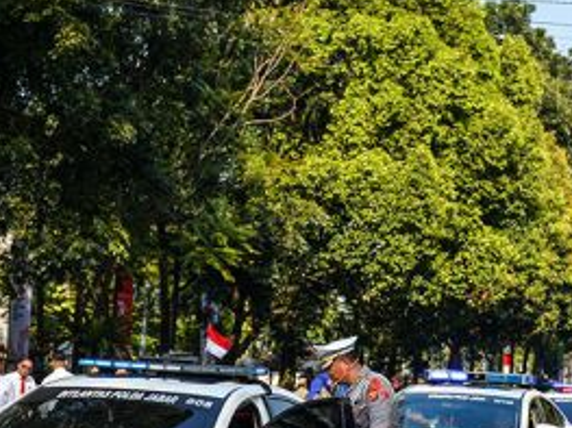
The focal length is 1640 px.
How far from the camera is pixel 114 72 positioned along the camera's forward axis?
2761cm

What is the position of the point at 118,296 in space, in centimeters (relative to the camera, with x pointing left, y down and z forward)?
(388, 192, 3830)

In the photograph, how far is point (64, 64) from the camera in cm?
2641

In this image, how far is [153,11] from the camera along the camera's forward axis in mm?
27757

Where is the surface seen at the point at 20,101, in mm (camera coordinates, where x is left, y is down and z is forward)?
(4398, -1872, 27611)

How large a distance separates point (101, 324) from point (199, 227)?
26.4 feet

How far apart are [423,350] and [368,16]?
10166 mm

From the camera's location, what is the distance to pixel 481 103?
147 ft

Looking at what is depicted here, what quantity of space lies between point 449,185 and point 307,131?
158 inches

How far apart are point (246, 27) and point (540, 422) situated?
53.7 ft

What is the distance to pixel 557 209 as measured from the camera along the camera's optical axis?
5275cm

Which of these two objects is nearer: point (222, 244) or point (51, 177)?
point (51, 177)

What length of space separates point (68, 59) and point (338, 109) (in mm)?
16958

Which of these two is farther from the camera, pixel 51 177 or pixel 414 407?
pixel 51 177

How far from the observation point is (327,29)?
42.6 meters

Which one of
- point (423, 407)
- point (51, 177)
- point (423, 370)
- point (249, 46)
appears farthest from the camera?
point (423, 370)

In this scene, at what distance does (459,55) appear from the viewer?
45468 millimetres

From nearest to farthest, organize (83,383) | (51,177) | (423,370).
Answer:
1. (83,383)
2. (51,177)
3. (423,370)

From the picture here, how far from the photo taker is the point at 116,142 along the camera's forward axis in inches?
1067

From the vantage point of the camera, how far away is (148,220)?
29349 mm

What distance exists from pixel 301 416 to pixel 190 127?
65.1 feet

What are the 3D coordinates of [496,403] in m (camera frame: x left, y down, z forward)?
(-2.23, 2.00, 17.22)

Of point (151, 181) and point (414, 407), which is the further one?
point (151, 181)
